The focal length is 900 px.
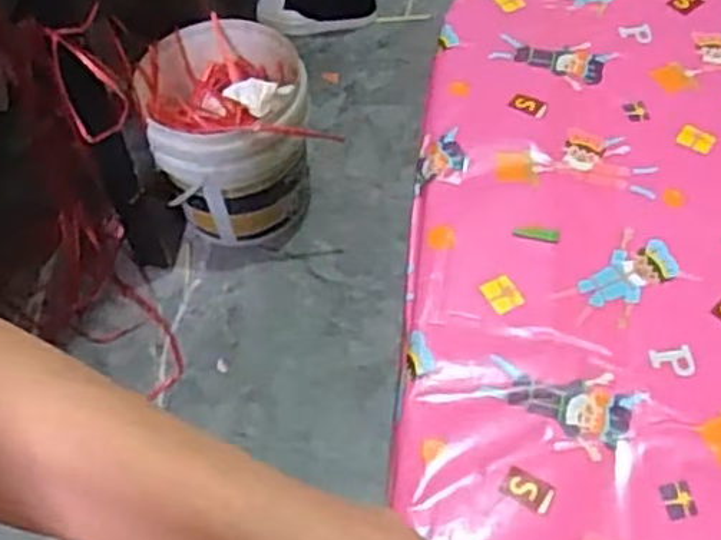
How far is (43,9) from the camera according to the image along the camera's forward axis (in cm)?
111.8

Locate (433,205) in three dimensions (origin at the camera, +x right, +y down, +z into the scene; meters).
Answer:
(0.044, -0.040, 0.540)

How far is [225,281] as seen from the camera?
1.427 metres

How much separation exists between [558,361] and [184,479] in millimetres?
233

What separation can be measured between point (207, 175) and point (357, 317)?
1.012ft

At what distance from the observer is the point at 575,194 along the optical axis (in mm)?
531

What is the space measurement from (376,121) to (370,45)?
20.8 centimetres

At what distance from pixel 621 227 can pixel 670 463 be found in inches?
5.32

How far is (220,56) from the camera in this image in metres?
1.362

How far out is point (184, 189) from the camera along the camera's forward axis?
4.310 ft

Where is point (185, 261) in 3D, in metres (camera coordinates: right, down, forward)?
(-0.273, -0.019, 1.443)

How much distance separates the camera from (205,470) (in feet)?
1.004

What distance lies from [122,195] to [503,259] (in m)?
0.981

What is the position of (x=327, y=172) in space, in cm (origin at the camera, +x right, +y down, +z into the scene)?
(-5.4, -16.9, 151.7)

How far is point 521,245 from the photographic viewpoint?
1.690 ft

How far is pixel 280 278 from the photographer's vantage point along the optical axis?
55.68 inches

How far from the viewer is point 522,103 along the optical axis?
1.866ft
